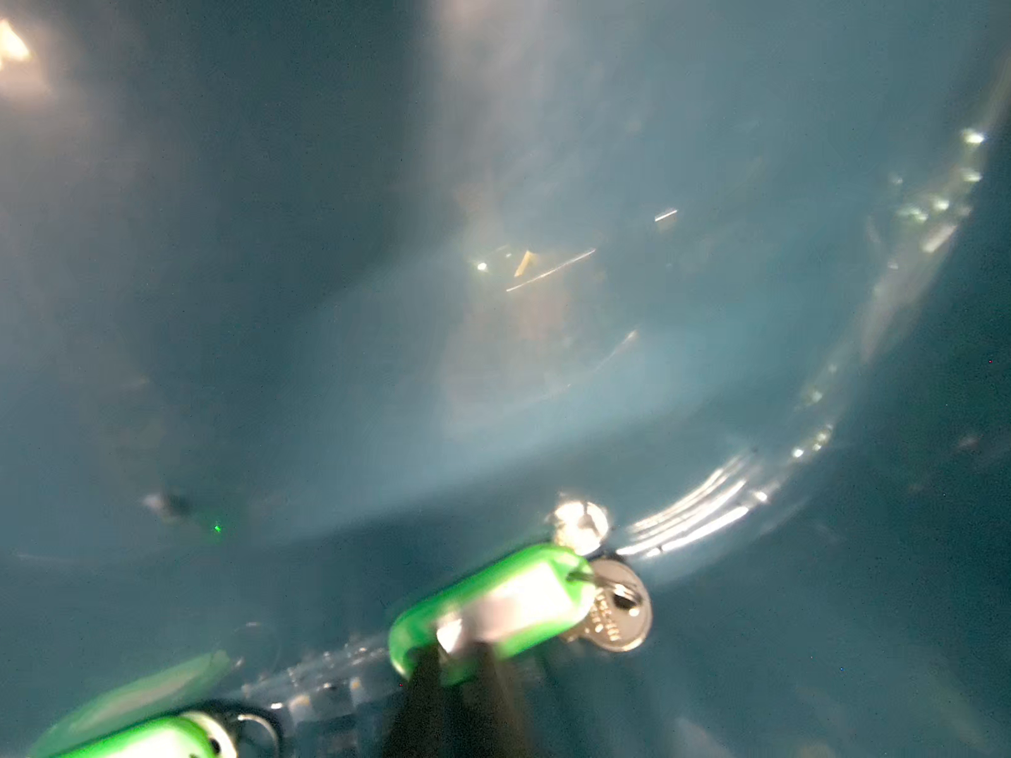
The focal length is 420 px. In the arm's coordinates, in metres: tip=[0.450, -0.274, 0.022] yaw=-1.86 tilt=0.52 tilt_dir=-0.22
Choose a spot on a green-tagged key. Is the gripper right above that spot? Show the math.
Green-tagged key: at (528, 598)
Where the gripper would land: (458, 632)
Error right in the picture ≈ 0.015 m
Error up in the picture ≈ 0.008 m
Picture right, in the arm's axes = (cos(yaw), sin(yaw)) = (cos(-1.86), sin(-1.86)) = (-0.285, -0.958)
Picture up, in the arm's axes = (-sin(yaw), cos(yaw)) = (0.958, -0.285)
Move = error right * picture right + error up * picture up = 0.015 * (-0.285, -0.958) + 0.008 * (0.958, -0.285) = (0.003, -0.017) m
Goal = tip + move = (0.450, -0.274) + (0.003, -0.017) = (0.453, -0.291) m
Length of the move = sqrt(0.003^2 + (-0.017)^2) = 0.017 m
Lined up (within 0.02 m)? 0.017 < 0.02, so yes
